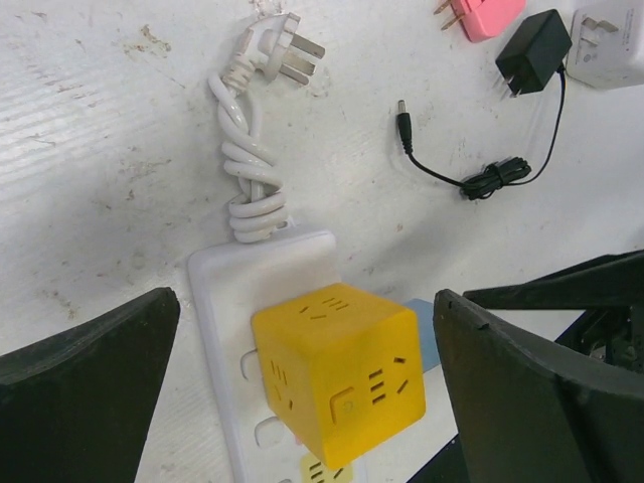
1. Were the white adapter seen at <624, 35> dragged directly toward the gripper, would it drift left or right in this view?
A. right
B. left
B
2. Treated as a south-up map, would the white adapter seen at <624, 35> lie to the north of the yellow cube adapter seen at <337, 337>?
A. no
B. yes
A
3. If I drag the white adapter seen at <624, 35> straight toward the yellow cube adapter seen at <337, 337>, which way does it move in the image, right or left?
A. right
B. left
B
